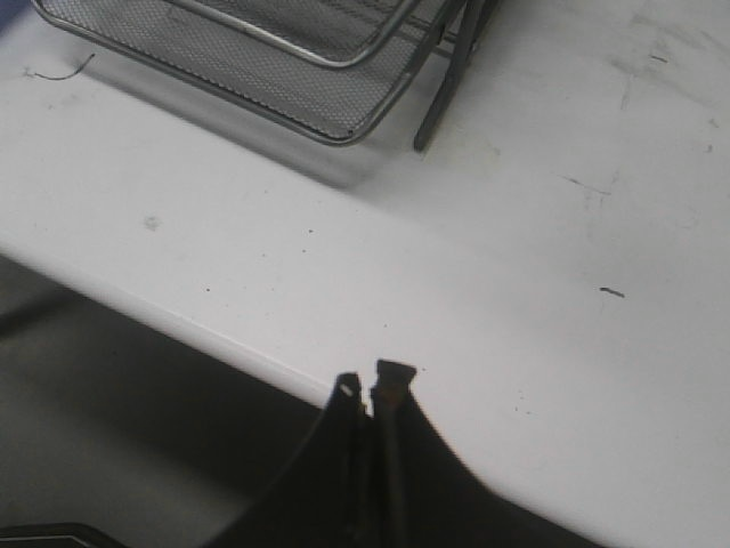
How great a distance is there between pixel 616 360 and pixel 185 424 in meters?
0.736

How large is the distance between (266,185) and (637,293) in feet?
0.772

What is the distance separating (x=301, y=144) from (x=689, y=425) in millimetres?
280

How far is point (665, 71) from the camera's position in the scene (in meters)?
0.414

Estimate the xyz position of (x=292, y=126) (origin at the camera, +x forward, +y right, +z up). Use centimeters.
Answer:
(32.3, -4.4, 7.9)

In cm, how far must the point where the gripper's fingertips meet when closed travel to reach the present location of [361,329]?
20.0

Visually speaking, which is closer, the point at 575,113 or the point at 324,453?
the point at 324,453

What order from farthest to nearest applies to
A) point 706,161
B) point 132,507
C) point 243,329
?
point 132,507 > point 706,161 > point 243,329

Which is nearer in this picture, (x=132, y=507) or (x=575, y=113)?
(x=575, y=113)

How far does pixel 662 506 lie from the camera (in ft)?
0.938

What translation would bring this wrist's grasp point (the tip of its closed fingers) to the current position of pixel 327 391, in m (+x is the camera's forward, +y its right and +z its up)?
(0.186, -0.023, -0.038)

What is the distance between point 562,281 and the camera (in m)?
0.337

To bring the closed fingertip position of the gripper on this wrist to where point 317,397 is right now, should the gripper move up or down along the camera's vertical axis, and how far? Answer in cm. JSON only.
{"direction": "down", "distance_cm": 4.2}

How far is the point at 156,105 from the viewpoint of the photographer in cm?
37.3

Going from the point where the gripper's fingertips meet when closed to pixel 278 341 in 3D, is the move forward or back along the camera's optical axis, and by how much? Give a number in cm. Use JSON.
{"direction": "forward", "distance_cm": 19.4}

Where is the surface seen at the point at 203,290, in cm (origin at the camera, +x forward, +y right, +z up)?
(32.1, -9.5, -1.6)

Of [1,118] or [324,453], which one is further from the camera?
[1,118]

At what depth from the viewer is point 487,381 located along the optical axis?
0.308 meters

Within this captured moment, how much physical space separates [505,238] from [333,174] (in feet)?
0.382

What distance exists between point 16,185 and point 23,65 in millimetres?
98

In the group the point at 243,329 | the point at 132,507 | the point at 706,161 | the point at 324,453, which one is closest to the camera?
the point at 324,453

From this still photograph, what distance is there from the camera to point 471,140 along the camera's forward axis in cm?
37.8

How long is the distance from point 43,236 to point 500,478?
0.948 ft

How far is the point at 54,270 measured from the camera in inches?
12.72

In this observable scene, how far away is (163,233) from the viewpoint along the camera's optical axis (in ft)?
1.095

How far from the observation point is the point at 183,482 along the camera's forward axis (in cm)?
85.5

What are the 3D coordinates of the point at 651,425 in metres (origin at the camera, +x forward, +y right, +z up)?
(0.303, 0.152, -0.087)
